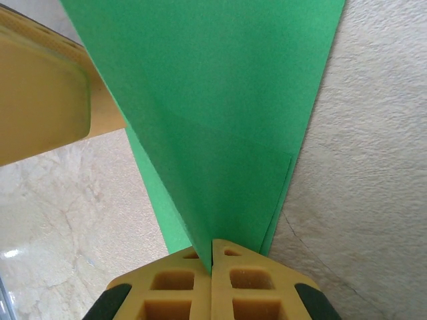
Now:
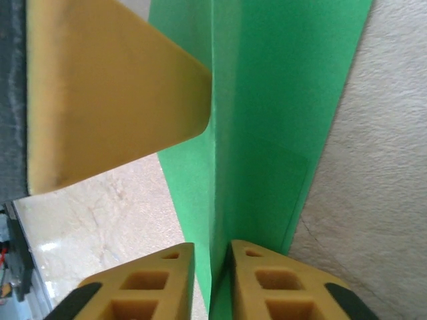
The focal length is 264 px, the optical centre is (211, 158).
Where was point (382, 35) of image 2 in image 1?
[366, 44]
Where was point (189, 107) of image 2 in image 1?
moved
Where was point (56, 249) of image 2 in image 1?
[22, 255]
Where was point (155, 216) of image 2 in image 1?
[135, 218]
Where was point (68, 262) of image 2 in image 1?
[36, 269]
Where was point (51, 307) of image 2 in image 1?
[16, 318]
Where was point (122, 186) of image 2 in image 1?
[100, 187]
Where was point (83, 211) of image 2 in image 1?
[55, 214]
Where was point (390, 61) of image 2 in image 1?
[373, 68]
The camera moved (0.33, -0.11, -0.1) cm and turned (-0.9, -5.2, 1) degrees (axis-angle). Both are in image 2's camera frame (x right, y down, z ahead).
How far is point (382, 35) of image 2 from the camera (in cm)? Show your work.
Same point in image 1: (366, 44)
Lens distortion: small
Corrected for the turn = (366, 44) rotated by (0.9, 5.2, -1) degrees = (399, 29)
Shift in x = 399 − 382 = 17 px
Pixels from centre = 399 − 211 = 188 px
Depth = (focal length × move right − pixels from centre × move ahead) ÷ shift = (264 × 0.33 − 188 × (-0.1)) ÷ 17 = (87.12 − (-18.8)) ÷ 17 = 105.92 ÷ 17 = 6.2 cm
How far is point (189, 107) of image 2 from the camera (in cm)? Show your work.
Same point in image 1: it moved, so can't triangulate
Depth by eye ≈ 6.5 cm
